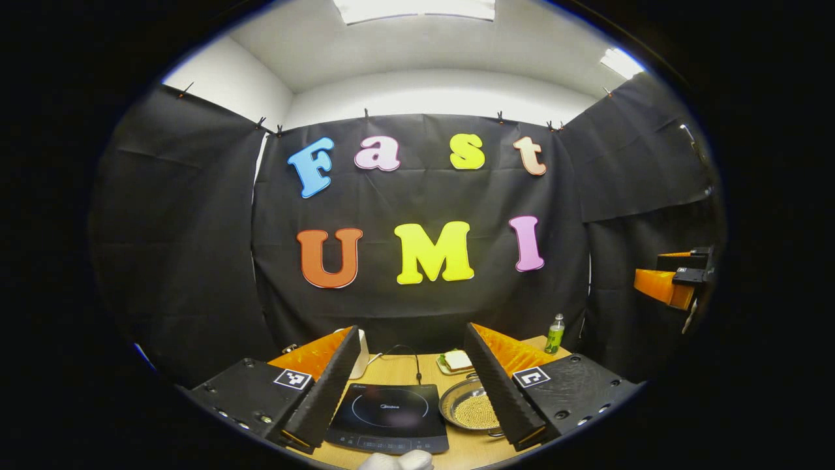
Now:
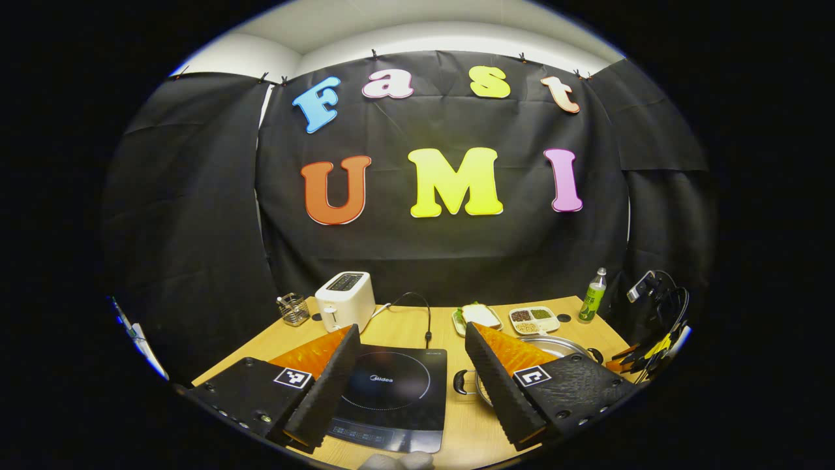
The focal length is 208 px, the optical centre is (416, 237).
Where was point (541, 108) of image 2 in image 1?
[510, 175]
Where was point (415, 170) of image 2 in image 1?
[400, 244]
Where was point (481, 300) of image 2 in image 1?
[460, 347]
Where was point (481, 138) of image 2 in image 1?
[456, 211]
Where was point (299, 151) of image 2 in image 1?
[294, 215]
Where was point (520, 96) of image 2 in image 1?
[493, 165]
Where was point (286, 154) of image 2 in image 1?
[281, 215]
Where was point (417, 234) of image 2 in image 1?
[402, 296]
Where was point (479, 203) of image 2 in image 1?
[454, 271]
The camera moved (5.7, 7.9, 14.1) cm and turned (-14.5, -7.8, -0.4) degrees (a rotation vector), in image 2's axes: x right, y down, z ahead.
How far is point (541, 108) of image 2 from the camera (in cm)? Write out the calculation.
In image 1: (510, 175)
Lens distortion: too large to triangulate
Depth ≈ 62.3 cm
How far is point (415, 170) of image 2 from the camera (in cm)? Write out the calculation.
In image 1: (400, 244)
Lens distortion: too large to triangulate
Depth ≈ 72.8 cm
